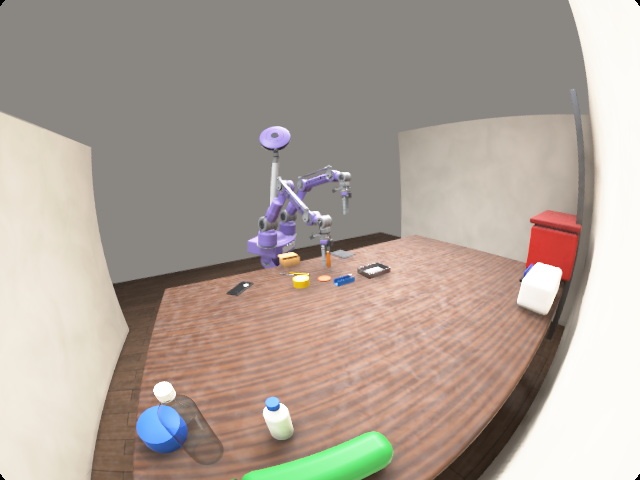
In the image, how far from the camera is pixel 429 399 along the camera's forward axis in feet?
1.48

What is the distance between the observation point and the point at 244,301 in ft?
3.40

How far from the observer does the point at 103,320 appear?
4.476 ft

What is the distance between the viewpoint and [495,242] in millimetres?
2013

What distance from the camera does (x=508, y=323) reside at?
2.146ft

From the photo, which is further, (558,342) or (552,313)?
(558,342)

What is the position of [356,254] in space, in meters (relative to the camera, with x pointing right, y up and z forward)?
(0.248, -0.098, 1.608)

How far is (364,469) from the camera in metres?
0.26

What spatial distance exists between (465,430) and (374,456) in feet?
0.78

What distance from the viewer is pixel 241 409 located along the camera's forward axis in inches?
18.21

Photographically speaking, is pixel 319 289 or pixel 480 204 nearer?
pixel 319 289

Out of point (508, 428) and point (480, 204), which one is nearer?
point (508, 428)

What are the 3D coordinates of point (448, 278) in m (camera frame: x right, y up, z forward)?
(0.664, -0.199, 1.102)

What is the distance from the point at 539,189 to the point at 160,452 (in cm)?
277.9

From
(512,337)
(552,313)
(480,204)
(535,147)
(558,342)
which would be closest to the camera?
(512,337)

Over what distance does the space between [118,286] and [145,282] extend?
56.0 cm

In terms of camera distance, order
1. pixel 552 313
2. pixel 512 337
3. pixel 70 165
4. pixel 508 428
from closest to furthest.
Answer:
pixel 512 337, pixel 552 313, pixel 508 428, pixel 70 165

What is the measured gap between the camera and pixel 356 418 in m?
0.43

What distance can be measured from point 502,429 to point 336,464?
127.7 cm

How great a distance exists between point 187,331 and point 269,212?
3.399ft

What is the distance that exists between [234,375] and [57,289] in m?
1.44

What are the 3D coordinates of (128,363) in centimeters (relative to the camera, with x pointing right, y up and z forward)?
(-163.7, -105.5, 138.1)

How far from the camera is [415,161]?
2812 mm
